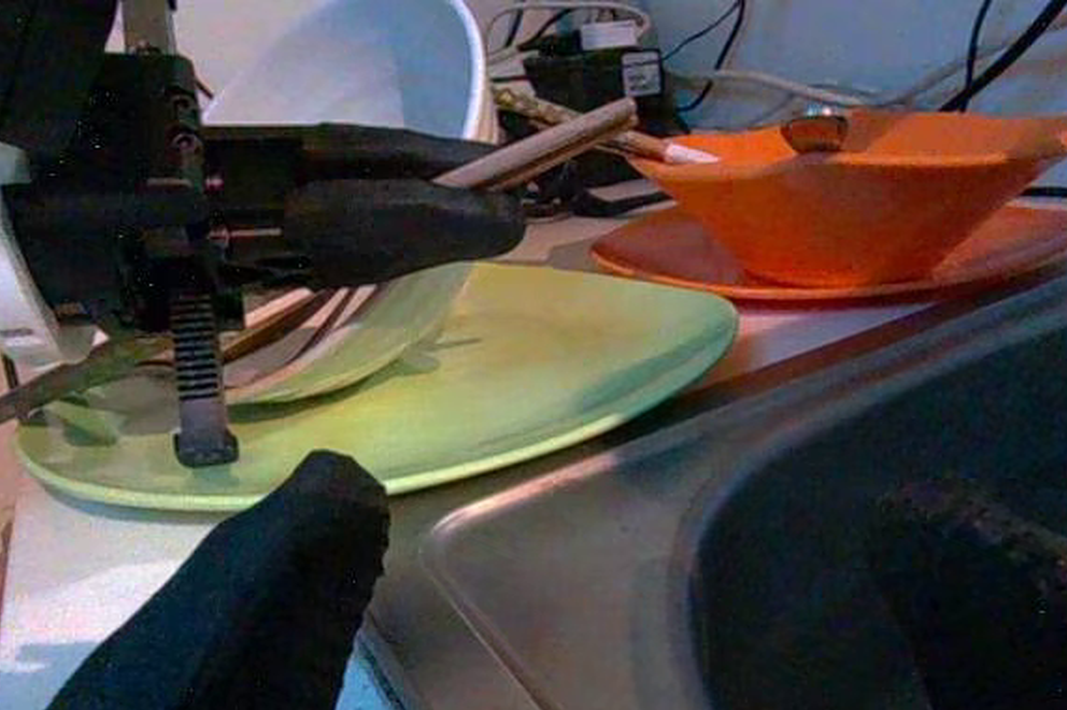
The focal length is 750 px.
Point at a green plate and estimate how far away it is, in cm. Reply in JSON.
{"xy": [548, 355], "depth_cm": 25.6}
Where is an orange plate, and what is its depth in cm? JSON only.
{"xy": [664, 247], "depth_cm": 36.8}
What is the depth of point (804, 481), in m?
0.220
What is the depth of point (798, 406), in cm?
23.2
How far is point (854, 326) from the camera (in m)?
0.289
